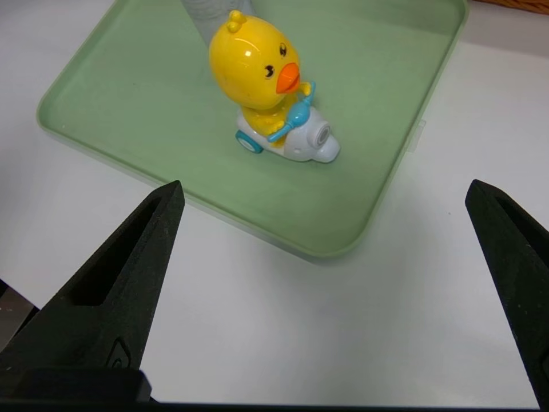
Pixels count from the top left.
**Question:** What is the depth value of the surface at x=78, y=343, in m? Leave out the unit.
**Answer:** 0.069

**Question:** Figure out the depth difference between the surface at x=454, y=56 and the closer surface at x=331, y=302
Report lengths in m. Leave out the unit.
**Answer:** 0.045

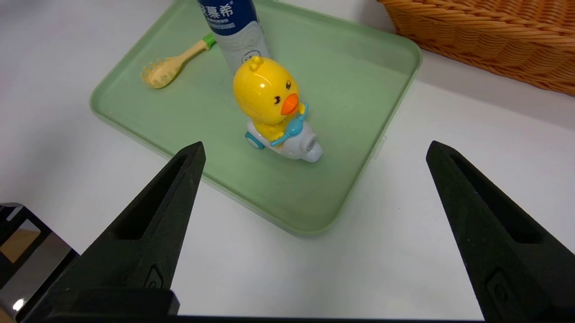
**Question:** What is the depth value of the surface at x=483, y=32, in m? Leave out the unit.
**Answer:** 0.265

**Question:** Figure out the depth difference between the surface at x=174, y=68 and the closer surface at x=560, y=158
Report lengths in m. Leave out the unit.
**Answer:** 0.115

